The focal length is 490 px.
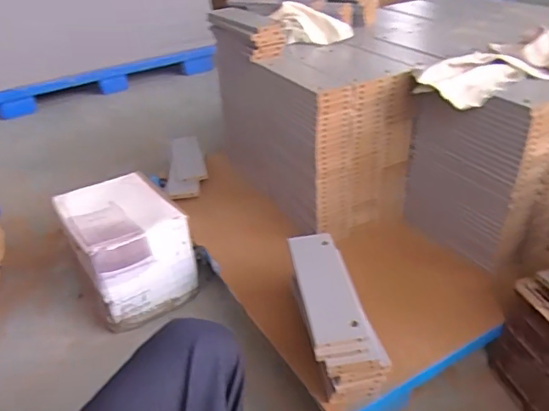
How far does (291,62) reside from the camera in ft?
3.826

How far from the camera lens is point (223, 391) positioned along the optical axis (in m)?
0.501

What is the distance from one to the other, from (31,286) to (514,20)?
145.3cm

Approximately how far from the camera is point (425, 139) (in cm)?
103.5

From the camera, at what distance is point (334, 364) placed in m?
0.730

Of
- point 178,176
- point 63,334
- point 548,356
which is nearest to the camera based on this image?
point 548,356

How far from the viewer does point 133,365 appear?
50.4cm

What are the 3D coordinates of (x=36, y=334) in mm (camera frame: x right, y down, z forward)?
(-535, 292, 1106)

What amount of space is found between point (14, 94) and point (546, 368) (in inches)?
85.51

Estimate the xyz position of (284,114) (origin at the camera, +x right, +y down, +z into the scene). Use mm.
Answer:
(22, -202, 1083)

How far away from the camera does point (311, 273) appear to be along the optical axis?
0.870m

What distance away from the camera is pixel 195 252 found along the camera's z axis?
3.828 feet

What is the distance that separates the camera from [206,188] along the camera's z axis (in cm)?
133.3

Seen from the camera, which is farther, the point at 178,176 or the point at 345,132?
the point at 178,176

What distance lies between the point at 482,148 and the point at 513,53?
19.8 centimetres

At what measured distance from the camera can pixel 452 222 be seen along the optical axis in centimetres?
105.0

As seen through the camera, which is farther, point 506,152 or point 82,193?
point 82,193

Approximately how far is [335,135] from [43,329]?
0.788 m

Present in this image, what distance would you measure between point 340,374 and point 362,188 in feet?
1.520

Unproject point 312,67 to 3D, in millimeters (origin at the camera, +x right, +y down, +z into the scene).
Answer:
(88, -323, 1148)

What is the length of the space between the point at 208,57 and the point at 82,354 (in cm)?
176.3

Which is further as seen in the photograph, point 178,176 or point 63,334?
point 178,176

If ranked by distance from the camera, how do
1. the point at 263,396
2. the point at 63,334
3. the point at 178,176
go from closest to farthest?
the point at 263,396 < the point at 63,334 < the point at 178,176
